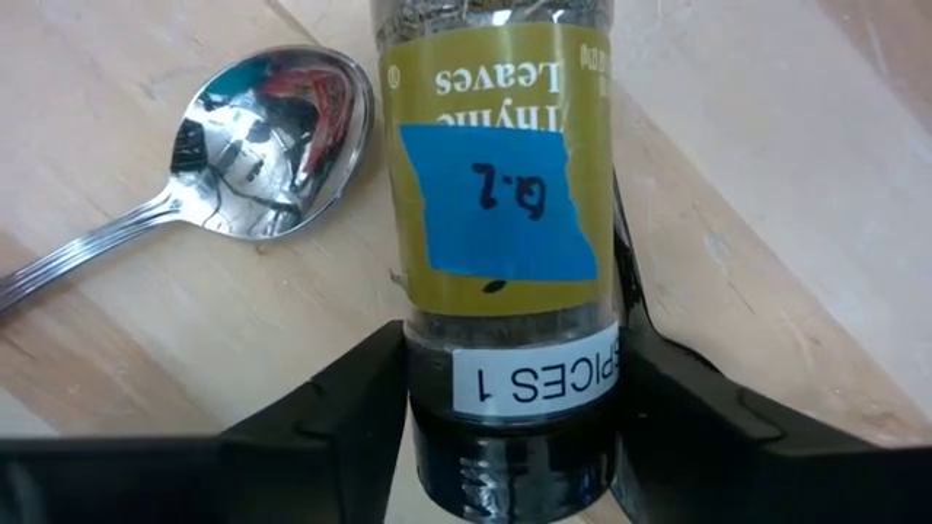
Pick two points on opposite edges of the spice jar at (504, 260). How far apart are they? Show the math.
True size ≈ 3.8 cm
Endpoints: (403, 262), (612, 259)
Size in the image = √((612 - 403)² + (262 - 259)²) = 209 px
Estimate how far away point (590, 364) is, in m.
0.083
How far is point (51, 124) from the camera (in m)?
0.120
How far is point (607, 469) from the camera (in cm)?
9.1
